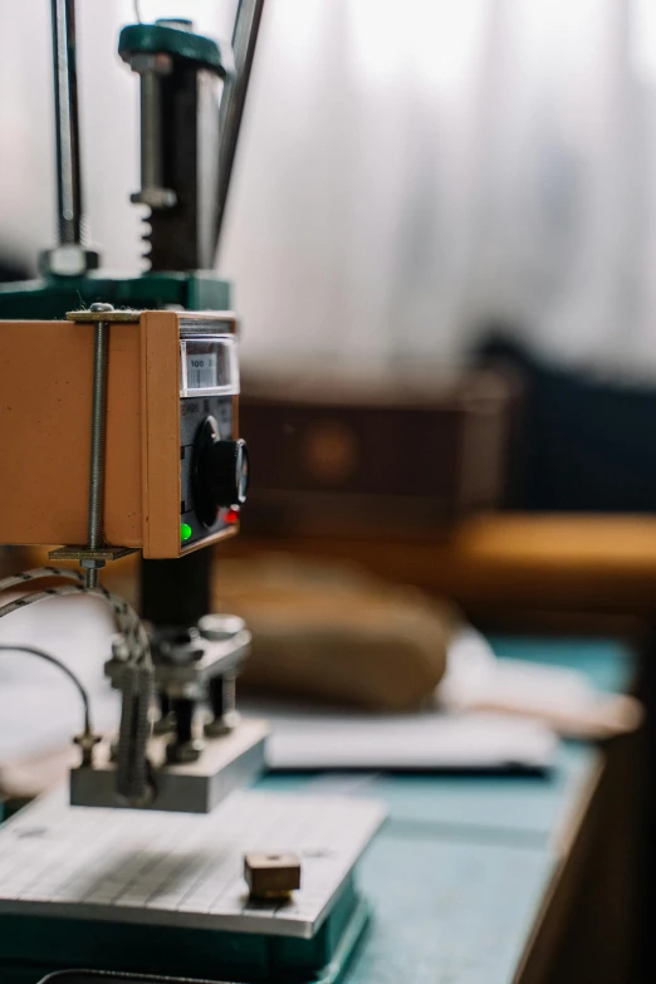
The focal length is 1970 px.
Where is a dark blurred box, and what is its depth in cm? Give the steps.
Pixel: (373, 454)
Edges: (253, 466), (507, 441)
Size in pixels = sqrt((507 - 253)^2 + (466 - 441)^2) = 255 px
True size: about 25.0 cm
Depth = focal length * true size / size in pixels = 1970 * 25.0 / 255 = 193.1 cm
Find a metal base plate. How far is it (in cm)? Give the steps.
Pixel: (181, 779)
Edges: (71, 792), (262, 757)
Size in pixels = sqrt((262 - 71)^2 + (792 - 757)^2) = 194 px
True size: about 9.3 cm
Depth = focal length * true size / size in pixels = 1970 * 9.3 / 194 = 94.4 cm
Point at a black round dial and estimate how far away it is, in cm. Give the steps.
Pixel: (218, 471)
Edges: (213, 525), (214, 417)
Size in pixels = sqrt((214 - 213)^2 + (525 - 417)^2) = 108 px
True size: about 4.8 cm
Depth = focal length * true size / size in pixels = 1970 * 4.8 / 108 = 87.6 cm
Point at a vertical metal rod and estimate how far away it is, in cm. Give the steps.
Pixel: (97, 440)
Edges: (92, 586), (102, 304)
Size in pixels = sqrt((102 - 92)^2 + (586 - 304)^2) = 282 px
True size: about 12.1 cm
Depth = focal length * true size / size in pixels = 1970 * 12.1 / 282 = 84.5 cm
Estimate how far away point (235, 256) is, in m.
2.067
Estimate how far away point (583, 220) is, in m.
2.018
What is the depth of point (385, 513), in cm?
194.0
